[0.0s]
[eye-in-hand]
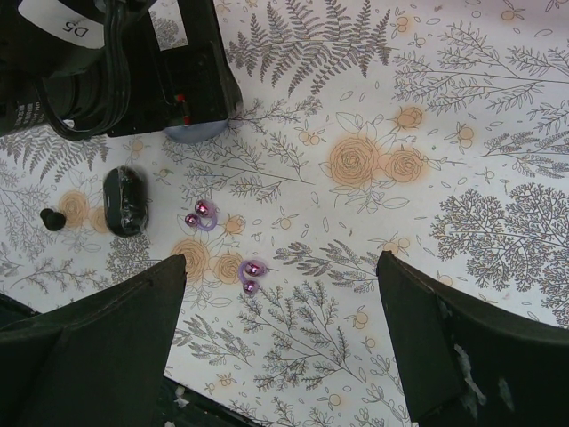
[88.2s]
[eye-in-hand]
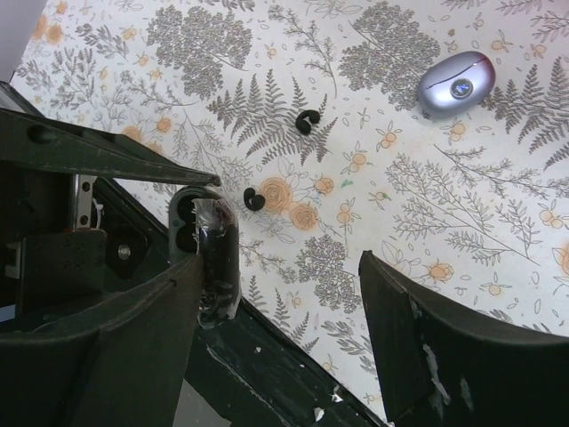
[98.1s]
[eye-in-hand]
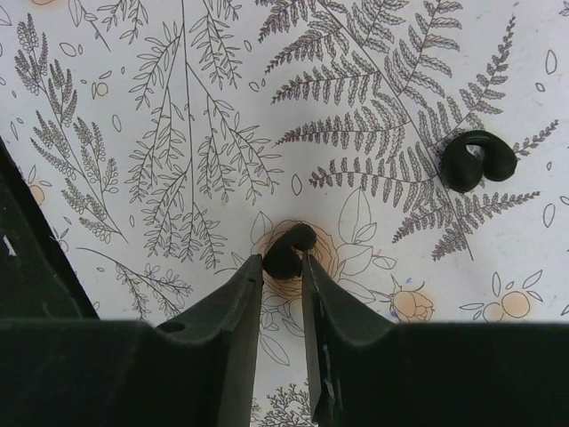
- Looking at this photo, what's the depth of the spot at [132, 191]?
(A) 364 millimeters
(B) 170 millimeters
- B
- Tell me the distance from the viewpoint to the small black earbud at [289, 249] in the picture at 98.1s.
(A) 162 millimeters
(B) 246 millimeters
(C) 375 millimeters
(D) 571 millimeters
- A
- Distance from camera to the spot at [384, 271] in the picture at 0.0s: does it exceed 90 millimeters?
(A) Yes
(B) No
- A
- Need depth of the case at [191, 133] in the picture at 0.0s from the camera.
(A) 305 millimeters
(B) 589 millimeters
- A
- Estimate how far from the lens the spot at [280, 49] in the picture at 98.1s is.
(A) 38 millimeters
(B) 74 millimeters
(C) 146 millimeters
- C
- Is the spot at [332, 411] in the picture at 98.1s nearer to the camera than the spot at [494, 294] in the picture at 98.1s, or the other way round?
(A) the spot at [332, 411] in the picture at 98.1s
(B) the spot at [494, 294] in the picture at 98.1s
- A
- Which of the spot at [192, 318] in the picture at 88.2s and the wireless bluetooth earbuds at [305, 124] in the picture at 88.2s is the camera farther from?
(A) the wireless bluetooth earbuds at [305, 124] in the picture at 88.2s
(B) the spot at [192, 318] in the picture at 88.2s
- A
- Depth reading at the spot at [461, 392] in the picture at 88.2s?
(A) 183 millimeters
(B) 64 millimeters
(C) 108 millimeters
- B
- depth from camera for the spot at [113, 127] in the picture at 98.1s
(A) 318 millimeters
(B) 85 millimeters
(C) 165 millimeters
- C
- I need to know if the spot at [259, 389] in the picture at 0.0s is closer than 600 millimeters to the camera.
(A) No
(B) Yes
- B
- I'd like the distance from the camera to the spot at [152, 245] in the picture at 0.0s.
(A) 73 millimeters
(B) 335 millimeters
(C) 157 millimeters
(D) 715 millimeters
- B
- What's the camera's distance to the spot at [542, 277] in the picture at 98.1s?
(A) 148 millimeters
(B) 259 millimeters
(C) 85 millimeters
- A
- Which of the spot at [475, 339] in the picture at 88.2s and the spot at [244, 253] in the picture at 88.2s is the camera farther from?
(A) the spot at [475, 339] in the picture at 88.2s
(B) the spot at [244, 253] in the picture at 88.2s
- B
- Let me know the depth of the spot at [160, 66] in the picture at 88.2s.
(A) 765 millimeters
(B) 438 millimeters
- B
